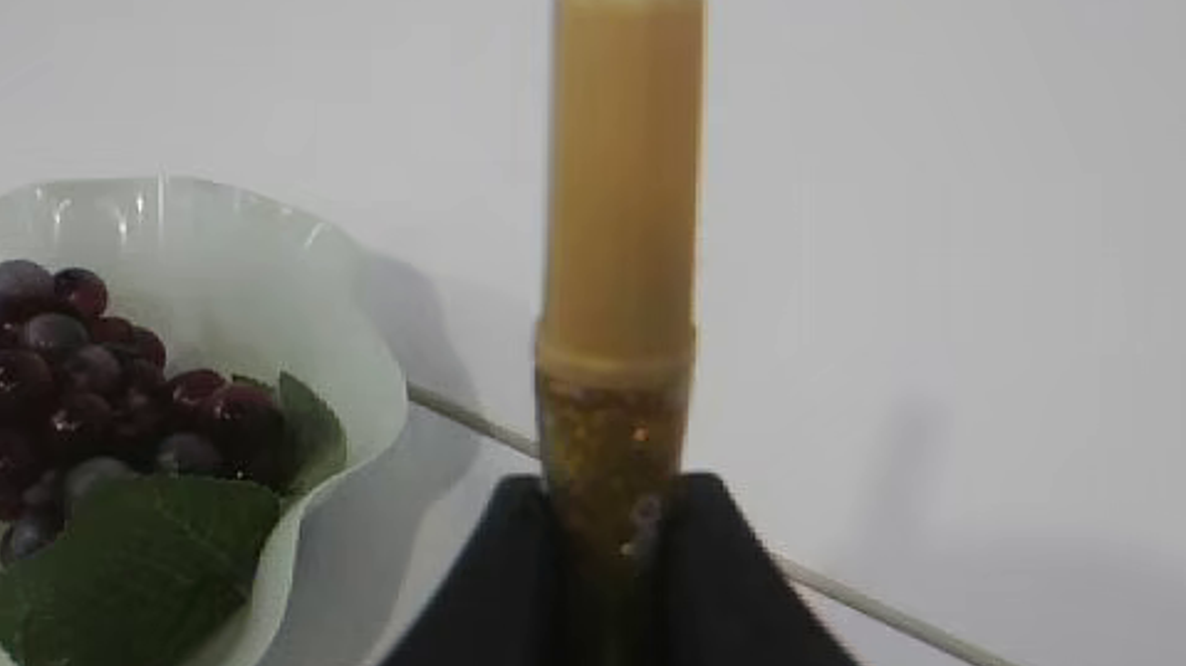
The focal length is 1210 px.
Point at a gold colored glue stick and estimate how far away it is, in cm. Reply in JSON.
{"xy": [617, 337], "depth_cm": 10.0}
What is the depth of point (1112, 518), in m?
0.323
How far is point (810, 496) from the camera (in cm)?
34.2
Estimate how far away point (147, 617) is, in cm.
30.5
